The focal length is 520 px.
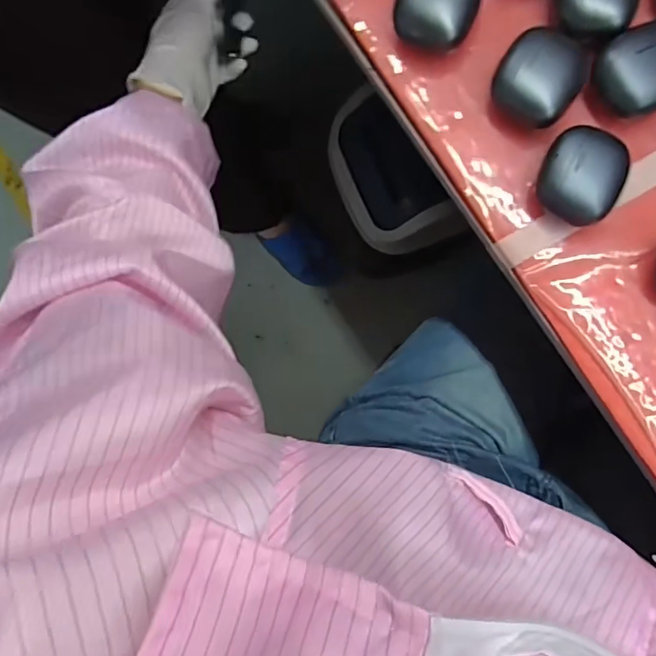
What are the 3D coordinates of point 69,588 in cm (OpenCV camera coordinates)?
(-7.0, 7.3, 15.5)

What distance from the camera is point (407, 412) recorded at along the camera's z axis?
46.0 cm

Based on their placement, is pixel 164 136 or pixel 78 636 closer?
pixel 78 636

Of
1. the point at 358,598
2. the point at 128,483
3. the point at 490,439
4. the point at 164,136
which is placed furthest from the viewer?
the point at 490,439

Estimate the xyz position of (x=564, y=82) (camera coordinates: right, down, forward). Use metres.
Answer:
(0.144, -0.148, 0.304)

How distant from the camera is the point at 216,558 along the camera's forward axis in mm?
150

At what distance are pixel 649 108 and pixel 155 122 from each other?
32.0cm

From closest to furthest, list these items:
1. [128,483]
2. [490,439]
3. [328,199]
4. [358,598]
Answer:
[358,598] < [128,483] < [490,439] < [328,199]

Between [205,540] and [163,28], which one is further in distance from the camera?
[163,28]

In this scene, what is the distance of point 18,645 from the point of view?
0.143 meters

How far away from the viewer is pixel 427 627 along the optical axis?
0.132m

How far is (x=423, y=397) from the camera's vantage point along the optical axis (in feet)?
1.522

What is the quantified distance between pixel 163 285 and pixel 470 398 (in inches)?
11.48

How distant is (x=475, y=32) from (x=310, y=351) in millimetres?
815

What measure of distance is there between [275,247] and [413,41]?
0.801 meters

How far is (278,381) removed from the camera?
3.694ft

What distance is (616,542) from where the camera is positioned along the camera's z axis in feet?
0.758

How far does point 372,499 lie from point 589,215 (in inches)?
8.80

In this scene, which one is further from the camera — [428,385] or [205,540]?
[428,385]

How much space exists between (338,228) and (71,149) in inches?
27.02

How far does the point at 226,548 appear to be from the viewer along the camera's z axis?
152 millimetres

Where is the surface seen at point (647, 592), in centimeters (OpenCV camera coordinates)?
(14.5, 12.1, 21.5)

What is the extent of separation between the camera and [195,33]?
447 millimetres
